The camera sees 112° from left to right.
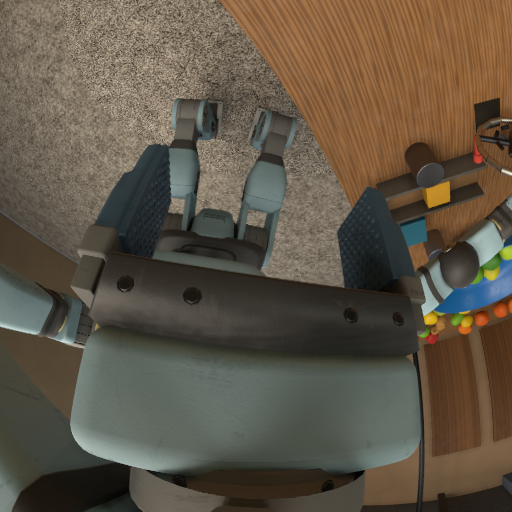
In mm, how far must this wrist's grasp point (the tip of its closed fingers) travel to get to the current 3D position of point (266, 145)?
833

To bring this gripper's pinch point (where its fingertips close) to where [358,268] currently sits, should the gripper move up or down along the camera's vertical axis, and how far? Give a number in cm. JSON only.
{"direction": "down", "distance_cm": 3.8}

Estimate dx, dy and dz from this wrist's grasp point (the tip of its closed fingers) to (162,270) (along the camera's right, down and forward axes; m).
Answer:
(-0.029, 0.036, -0.062)

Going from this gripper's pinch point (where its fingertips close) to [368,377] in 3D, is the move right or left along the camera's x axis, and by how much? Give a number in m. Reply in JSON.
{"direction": "right", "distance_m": 0.025}

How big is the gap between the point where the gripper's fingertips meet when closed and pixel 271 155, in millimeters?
820

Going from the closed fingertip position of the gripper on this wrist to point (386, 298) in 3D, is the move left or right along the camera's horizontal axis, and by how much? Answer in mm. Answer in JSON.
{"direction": "right", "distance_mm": 37}

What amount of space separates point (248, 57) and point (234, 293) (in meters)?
1.389

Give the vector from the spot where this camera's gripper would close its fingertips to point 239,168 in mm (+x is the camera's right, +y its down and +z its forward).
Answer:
(-112, -541, 1525)

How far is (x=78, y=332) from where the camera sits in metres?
0.476

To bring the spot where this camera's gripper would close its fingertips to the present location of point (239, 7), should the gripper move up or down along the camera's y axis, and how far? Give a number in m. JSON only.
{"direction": "up", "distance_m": 0.449}

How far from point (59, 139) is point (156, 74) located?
3.054 feet

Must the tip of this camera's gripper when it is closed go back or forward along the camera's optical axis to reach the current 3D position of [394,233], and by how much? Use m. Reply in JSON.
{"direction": "back", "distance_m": 0.026}

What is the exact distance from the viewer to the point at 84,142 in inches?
56.45

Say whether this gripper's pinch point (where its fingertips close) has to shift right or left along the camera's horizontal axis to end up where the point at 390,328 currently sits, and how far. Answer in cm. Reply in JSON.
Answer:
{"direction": "right", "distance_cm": 3.6}

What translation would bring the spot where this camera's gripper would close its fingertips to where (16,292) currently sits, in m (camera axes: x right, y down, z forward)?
(-0.353, 0.085, 0.140)

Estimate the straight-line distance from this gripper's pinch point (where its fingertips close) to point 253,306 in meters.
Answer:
0.077

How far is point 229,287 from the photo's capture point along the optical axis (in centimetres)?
6.7

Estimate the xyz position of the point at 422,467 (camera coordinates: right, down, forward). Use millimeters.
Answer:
(1853, 2354, 1821)

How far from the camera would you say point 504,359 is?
2.214m

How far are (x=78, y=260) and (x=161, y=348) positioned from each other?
351.5 centimetres
